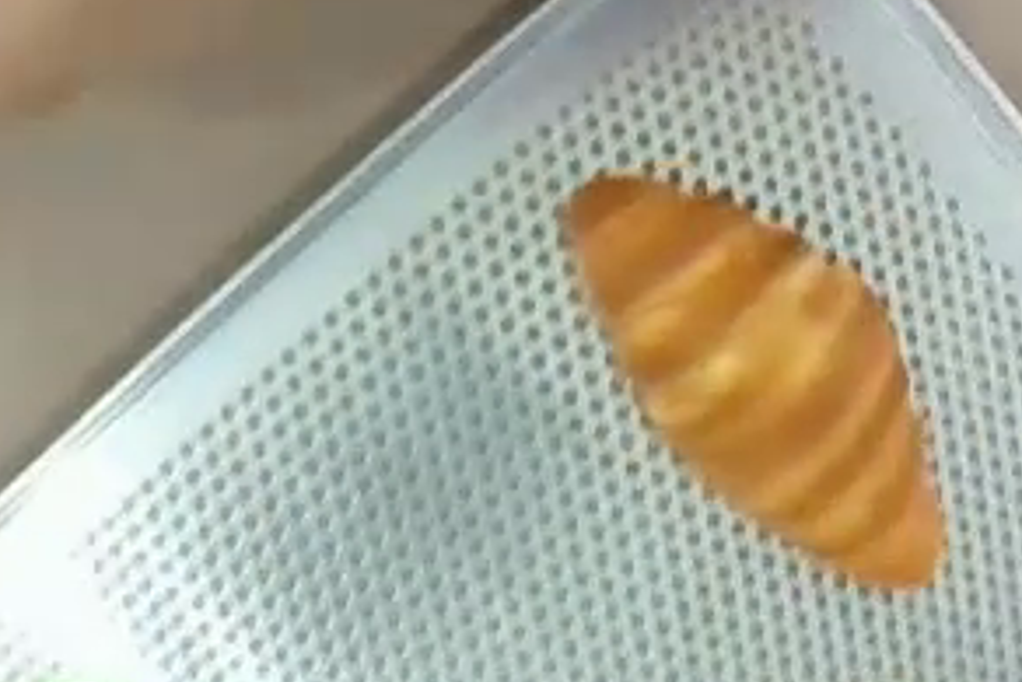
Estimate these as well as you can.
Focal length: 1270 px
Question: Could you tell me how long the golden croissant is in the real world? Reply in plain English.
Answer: Somewhere around 147 millimetres.

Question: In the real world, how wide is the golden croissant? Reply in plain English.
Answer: Maybe 70 millimetres.

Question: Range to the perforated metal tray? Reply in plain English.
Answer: 367 millimetres, roughly.

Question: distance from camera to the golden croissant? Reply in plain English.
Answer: The depth is 321 millimetres.

